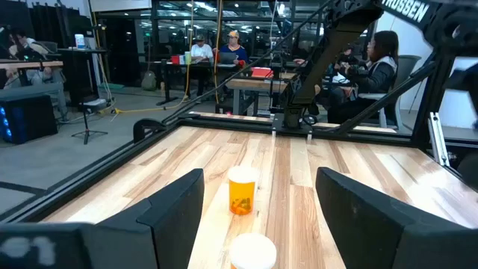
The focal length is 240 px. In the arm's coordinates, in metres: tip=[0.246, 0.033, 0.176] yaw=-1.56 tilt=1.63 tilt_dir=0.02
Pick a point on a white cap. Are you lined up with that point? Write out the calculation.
White cap: at (252, 251)
Where the gripper would land if lowered vertically: below the image
Offset right in the image ≈ 0.007 m
Offset up in the image ≈ 0.089 m
Image right, in the arm's axes = (cos(yaw), sin(yaw)) = (cos(-1.56), sin(-1.56)) = (0.011, -1.000)
Image up, in the arm's axes = (-sin(yaw), cos(yaw)) = (1.000, 0.011)
Move = offset right × image right + offset up × image up = 0.007 × (0.011, -1.000) + 0.089 × (1.000, 0.011) = (0.089, -0.006) m
New position = tip + move = (0.246, 0.033) + (0.089, -0.006) = (0.335, 0.027) m
Distance to move = √(0.089² + (-0.006)²) = 0.089 m
Lined up (within 0.02 m)? 0.089 ≥ 0.02, so no
